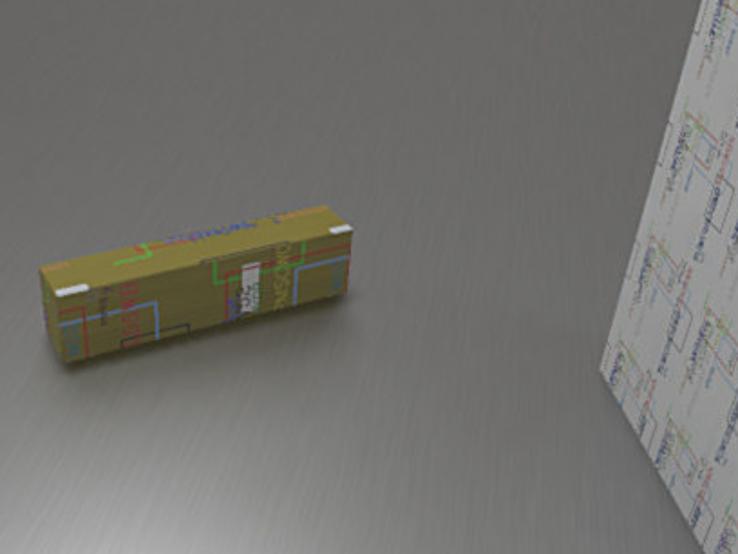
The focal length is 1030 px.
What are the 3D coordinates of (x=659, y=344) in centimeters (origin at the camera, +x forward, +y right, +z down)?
(55.2, 14.7, 3.6)

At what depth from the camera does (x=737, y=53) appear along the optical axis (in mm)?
483

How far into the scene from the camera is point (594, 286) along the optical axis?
27.75 inches

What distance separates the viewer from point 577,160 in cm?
86.9

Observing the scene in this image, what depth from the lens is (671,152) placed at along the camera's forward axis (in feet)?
1.772

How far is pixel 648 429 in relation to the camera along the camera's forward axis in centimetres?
56.4

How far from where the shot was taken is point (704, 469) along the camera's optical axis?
0.507 metres

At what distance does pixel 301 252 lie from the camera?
0.637 m

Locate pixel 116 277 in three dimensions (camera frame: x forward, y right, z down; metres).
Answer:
(0.579, -0.145, 0.000)

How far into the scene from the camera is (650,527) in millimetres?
518

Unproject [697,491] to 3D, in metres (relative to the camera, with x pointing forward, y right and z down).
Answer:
(0.514, 0.156, 0.104)

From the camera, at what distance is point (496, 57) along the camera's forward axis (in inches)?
41.71
